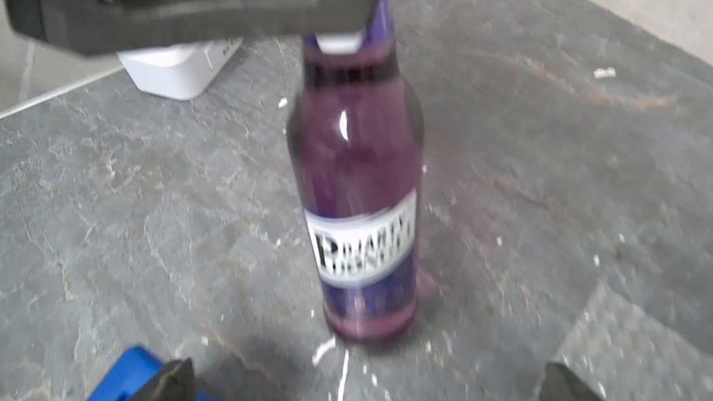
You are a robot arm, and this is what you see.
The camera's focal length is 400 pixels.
<question>How far back from the lens is the bottle at [354, 129]?</question>
<answer>12.3 cm</answer>
<question>How far must the end effector travel sideways and vertically to aim directly at the bottle at [354, 129]?</question>
<answer>Left 0.7 cm, then up 3.8 cm</answer>
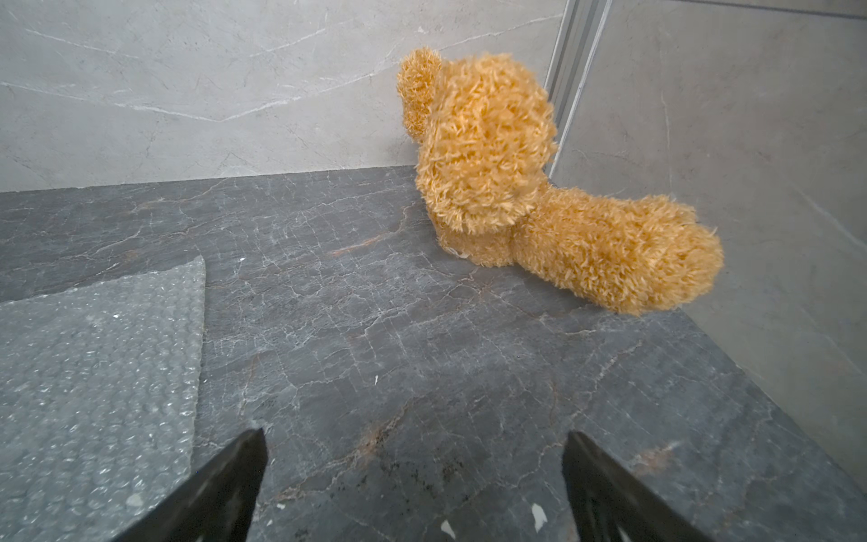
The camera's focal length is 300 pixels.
<question>How far back from the lens is the bubble wrap at [100, 347]?</question>
<answer>21.5 cm</answer>
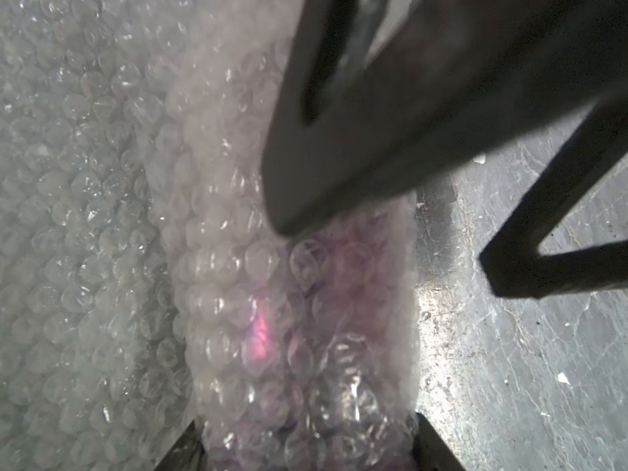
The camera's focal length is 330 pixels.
<question>How far back from the lens is the bubble wrap at [15, 378]?</question>
<answer>10.9 cm</answer>
